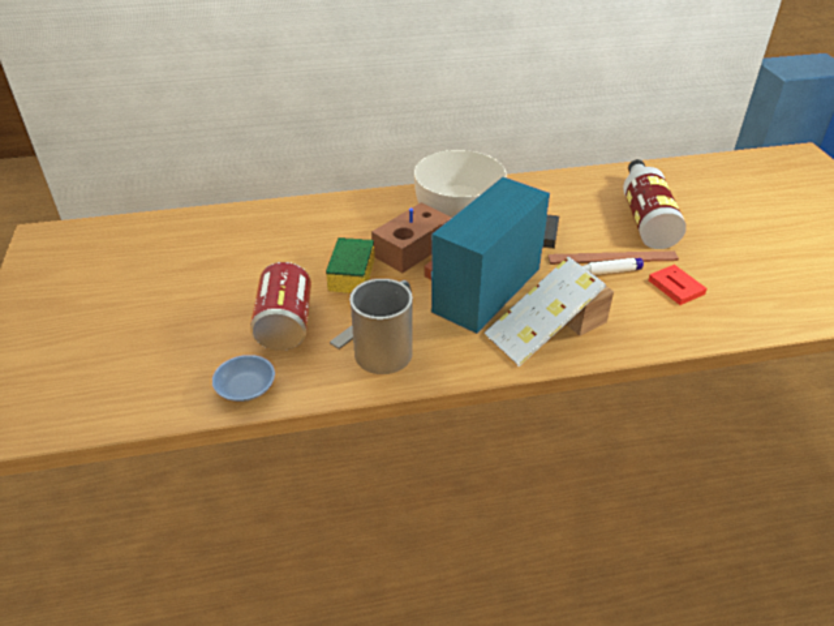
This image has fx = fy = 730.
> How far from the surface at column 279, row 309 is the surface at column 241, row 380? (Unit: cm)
10.4
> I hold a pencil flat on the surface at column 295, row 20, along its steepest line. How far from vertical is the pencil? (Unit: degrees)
0
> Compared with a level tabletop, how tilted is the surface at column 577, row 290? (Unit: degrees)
28
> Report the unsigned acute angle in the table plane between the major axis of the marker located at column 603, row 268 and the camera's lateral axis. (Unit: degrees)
10
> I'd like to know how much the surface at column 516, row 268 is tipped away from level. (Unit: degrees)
90
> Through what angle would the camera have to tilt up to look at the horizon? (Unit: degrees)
41
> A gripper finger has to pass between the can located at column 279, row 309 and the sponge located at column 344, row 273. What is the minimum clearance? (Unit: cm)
3.0
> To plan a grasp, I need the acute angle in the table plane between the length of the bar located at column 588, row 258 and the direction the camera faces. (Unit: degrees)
87
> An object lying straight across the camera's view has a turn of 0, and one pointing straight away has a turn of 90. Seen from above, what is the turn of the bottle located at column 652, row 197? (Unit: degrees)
89
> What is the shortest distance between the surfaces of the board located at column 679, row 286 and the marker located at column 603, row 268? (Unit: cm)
2.0
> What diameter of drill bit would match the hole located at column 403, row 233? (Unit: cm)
3.3
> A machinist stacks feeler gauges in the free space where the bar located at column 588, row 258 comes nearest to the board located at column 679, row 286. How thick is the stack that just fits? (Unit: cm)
2.4
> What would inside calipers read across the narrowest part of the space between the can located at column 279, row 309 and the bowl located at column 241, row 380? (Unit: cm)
2.5
